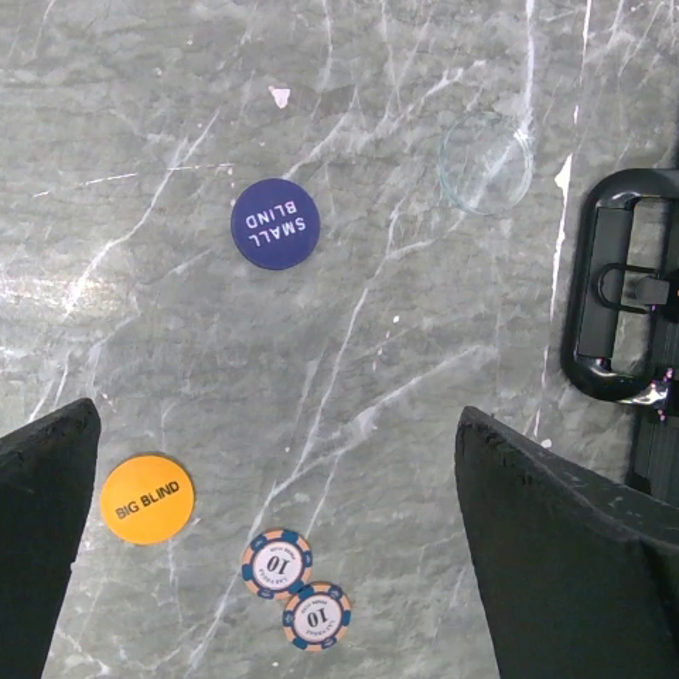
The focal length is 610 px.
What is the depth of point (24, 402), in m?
0.306
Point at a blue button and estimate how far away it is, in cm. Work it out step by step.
Pixel: (275, 212)
Opposite edges: (255, 183), (295, 264)
Size in the image = √((295 − 255)² + (264 − 183)²) = 90 px
Physical size ≈ 4.8 cm
Distance = focal length × physical size / size in the image = 610 × 4.8 / 90 = 32.5 cm
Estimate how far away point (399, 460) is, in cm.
35.6
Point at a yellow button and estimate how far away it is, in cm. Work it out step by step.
Pixel: (146, 502)
Opposite edges: (147, 454), (147, 543)
Size in the image = 543 − 454 = 89 px
Physical size ≈ 4.8 cm
Distance = focal length × physical size / size in the image = 610 × 4.8 / 89 = 32.9 cm
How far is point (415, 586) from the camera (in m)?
0.366
